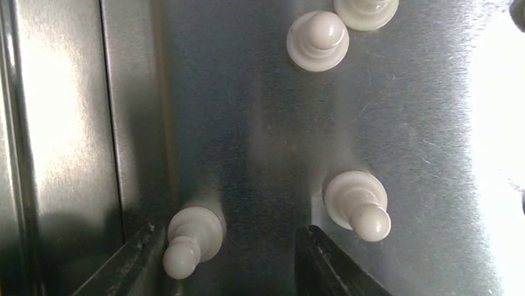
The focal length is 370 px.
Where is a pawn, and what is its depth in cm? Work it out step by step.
Location: (354, 196)
Opposite edges: (329, 184), (390, 221)
Apparent size = sqrt((390 - 329)^2 + (221 - 184)^2) = 71 px
Physical size: about 1.9 cm
Depth = focal length * physical size / apparent size = 370 * 1.9 / 71 = 9.9 cm
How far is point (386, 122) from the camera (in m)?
0.100
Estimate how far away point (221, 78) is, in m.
0.106
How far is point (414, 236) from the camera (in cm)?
10.0
